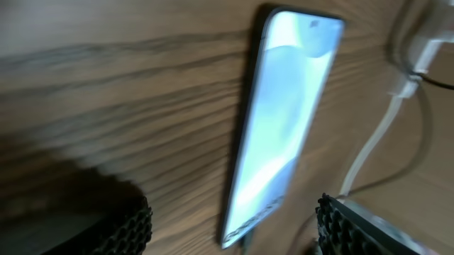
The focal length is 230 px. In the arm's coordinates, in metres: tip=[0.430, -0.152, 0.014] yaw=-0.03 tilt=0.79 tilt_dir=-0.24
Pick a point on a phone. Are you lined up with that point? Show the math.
Phone: pixel (295, 39)
Where the gripper would land if lowered straight down: (189, 177)
Offset right in the image ≈ 0.058 m
Offset up in the image ≈ 0.056 m
Image right, in the arm's axes = (cos(yaw), sin(yaw)) = (cos(-0.03), sin(-0.03)) = (1.000, -0.030)
Image up, in the arm's axes = (-sin(yaw), cos(yaw)) = (0.030, 1.000)
Move = offset right × image right + offset up × image up = 0.058 × (1.000, -0.030) + 0.056 × (0.030, 1.000) = (0.060, 0.054) m
Target = tip + move = (0.430, -0.152) + (0.060, 0.054) = (0.490, -0.098) m
Distance to move = √(0.060² + 0.054²) = 0.081 m
Lined up (within 0.02 m)? 0.081 ≥ 0.02, so no
